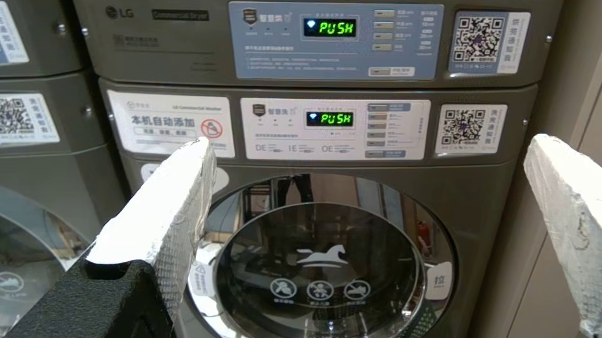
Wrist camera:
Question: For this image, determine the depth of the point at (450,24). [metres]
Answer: About 0.548m from the camera.

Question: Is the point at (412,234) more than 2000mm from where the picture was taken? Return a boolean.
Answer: false

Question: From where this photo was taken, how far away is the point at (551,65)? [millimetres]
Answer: Approximately 632mm.

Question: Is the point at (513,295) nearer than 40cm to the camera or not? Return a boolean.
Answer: false

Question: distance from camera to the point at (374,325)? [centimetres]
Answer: 91.2cm, roughly.

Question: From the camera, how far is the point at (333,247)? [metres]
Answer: The depth is 0.808m.

